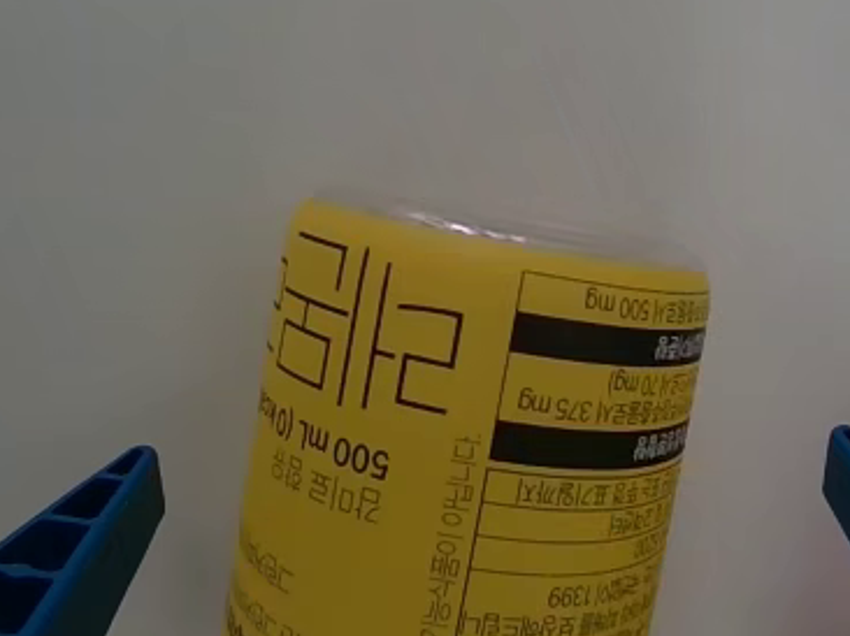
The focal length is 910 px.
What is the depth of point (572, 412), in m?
0.110
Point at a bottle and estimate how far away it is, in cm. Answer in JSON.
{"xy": [477, 616], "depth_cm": 10.9}
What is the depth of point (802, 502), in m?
0.187
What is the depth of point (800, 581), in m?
0.187
